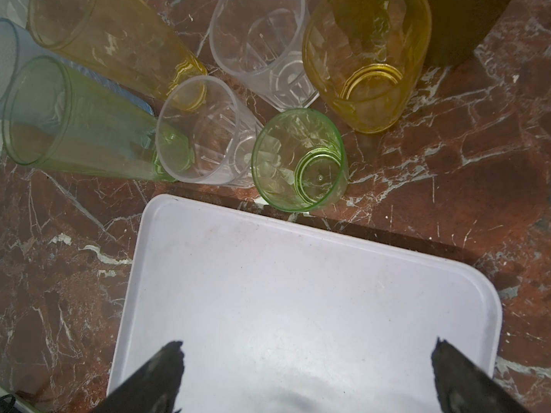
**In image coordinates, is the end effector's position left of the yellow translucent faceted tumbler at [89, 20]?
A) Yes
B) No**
B

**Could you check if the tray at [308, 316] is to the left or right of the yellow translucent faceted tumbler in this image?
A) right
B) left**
A

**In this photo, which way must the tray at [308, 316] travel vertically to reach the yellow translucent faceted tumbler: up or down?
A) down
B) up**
B

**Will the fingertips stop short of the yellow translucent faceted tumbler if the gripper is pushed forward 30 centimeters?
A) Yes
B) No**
B

